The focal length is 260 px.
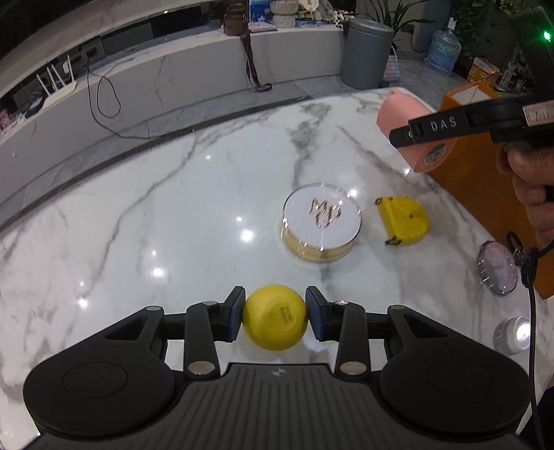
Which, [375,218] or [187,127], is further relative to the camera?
[187,127]

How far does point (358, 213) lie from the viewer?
0.784 ft

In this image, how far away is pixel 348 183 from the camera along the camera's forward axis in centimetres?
29.7

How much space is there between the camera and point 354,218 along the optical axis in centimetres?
23.6

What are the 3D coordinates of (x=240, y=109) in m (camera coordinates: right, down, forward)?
(-0.176, -0.565, 1.102)

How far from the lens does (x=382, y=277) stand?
234 mm

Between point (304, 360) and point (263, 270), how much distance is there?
9.1 cm

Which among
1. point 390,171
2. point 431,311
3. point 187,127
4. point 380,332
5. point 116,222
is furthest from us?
point 187,127

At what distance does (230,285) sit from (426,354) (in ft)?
0.63

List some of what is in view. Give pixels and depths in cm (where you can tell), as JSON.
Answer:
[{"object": "clear glittery disc", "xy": [499, 267]}, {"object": "yellow D-shaped plastic case", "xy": [403, 222], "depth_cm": 24.5}, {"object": "white grey-veined marble tabletop", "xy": [173, 208], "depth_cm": 27.6}, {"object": "small silver jar", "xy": [512, 334]}]

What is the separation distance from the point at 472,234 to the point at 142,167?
445 millimetres

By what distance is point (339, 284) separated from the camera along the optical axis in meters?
0.23

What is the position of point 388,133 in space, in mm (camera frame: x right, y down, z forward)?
(112, -99, 232)

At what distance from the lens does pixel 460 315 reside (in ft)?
0.68

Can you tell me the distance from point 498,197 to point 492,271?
9.1 cm

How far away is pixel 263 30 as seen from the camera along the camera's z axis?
1000 millimetres

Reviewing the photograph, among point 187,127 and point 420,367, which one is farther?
point 187,127

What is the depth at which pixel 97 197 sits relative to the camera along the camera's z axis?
287 millimetres
